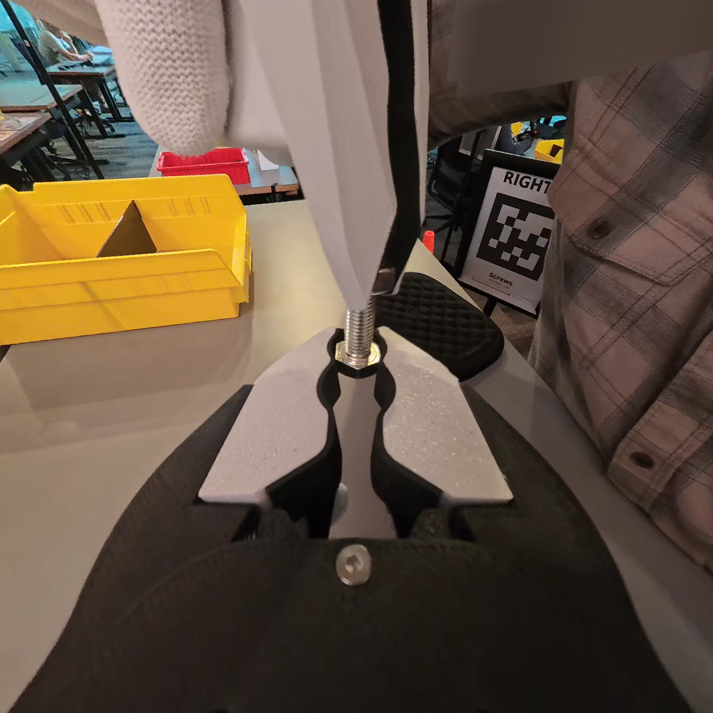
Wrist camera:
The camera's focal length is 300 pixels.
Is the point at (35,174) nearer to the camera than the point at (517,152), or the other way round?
The point at (517,152) is nearer.
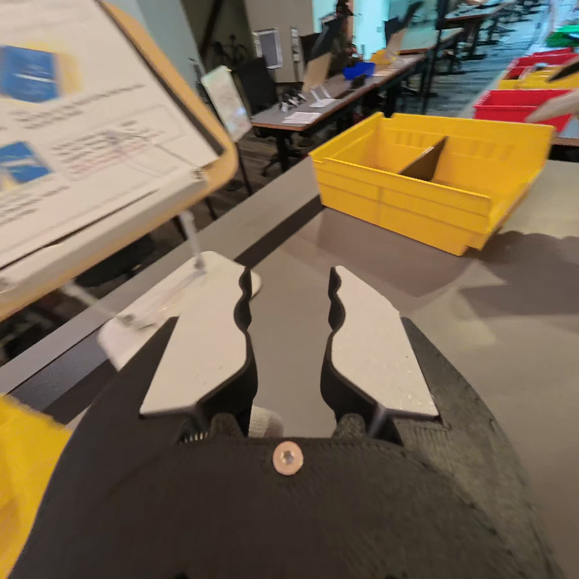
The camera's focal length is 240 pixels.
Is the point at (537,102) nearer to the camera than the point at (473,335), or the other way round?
The point at (473,335) is nearer.
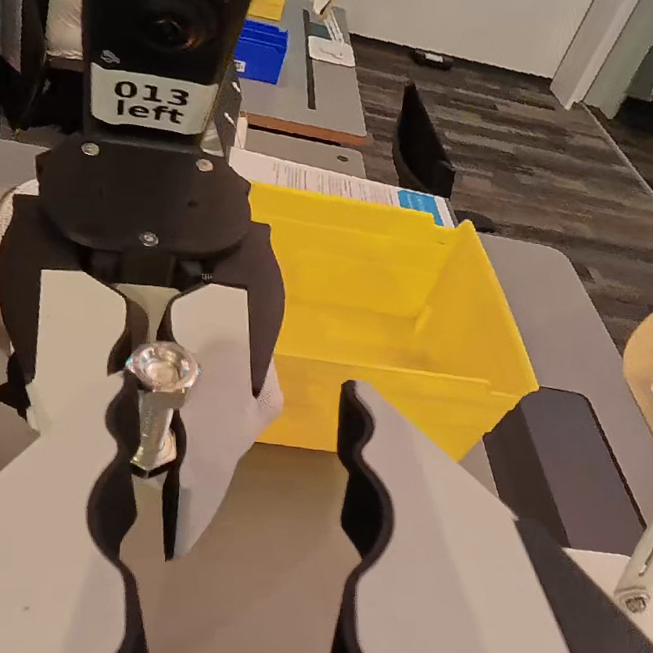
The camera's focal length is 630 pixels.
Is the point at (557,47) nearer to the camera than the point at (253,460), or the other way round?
The point at (253,460) is nearer.
